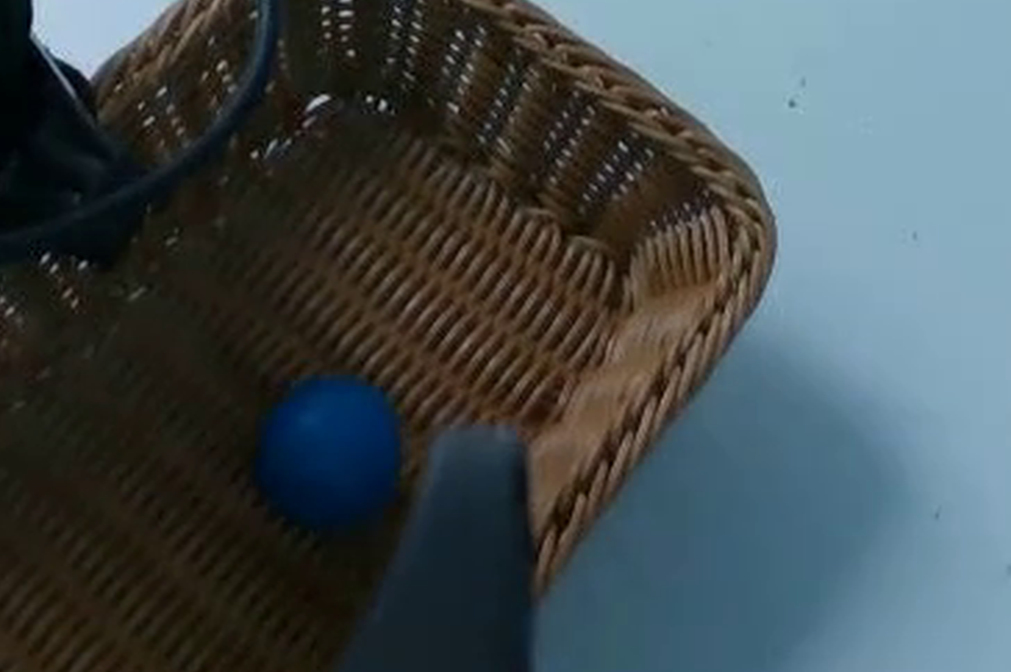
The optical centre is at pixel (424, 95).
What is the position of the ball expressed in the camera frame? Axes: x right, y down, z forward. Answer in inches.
[-1.1, 4.0, 19.3]
